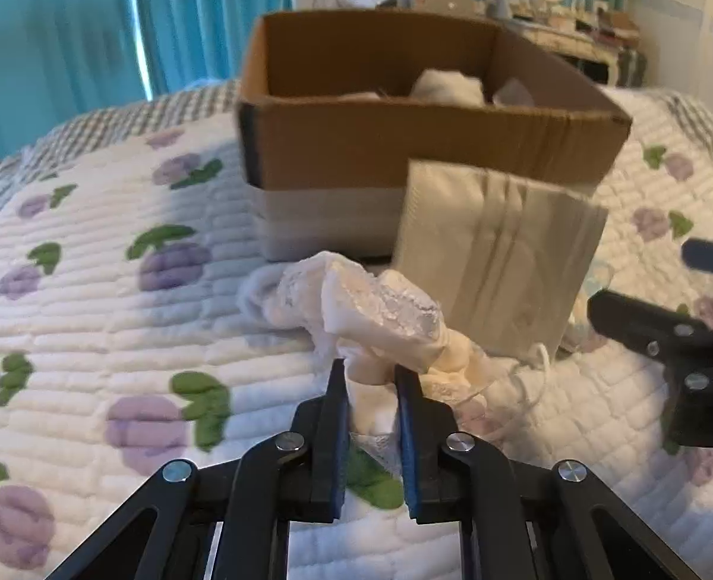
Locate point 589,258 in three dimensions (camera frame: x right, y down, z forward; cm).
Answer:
(11.3, -1.5, 15.3)

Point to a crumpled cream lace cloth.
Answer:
(375, 308)

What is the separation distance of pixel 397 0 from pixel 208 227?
1.72m

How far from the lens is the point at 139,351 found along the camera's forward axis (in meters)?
0.17

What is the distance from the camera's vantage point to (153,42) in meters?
1.48

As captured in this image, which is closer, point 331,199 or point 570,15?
point 331,199

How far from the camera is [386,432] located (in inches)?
3.78

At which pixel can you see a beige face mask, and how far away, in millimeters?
[500, 266], 164 millimeters

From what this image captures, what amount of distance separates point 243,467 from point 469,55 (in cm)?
35.5

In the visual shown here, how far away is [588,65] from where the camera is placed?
1671mm

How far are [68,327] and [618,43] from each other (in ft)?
8.37

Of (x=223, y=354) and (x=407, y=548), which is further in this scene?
(x=223, y=354)

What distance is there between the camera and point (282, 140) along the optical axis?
133 mm

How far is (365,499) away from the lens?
0.13 meters

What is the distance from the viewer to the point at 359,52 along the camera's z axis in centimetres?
26.3

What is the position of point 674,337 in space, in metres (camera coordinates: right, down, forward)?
(0.101, 0.016, 0.083)

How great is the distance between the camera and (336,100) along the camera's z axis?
12.4 centimetres

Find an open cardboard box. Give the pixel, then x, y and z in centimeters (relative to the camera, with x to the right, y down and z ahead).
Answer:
(423, 153), at (2.8, -5.8, 14.7)

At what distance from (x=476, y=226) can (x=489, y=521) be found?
126 millimetres
